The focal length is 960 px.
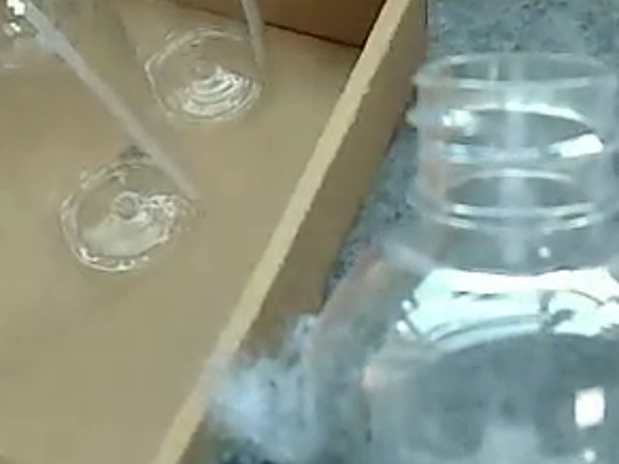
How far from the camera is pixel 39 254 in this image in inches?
10.44

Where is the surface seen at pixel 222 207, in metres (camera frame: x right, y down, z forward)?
(-0.023, -0.007, 0.264)

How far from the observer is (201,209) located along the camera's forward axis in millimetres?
265

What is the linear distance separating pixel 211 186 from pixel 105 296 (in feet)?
0.134

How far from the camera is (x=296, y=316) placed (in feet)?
0.757

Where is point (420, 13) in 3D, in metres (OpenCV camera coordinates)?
(0.029, -0.057, 0.250)

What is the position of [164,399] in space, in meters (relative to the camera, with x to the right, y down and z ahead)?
(-0.035, 0.041, 0.239)

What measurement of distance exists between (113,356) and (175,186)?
0.049 m

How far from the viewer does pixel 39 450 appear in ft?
0.779

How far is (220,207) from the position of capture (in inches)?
10.40

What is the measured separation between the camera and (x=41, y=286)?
0.854 feet

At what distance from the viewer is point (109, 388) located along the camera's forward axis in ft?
0.797

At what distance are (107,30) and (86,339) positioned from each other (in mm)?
81

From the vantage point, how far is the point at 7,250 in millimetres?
267

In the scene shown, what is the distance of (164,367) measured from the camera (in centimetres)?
24.4
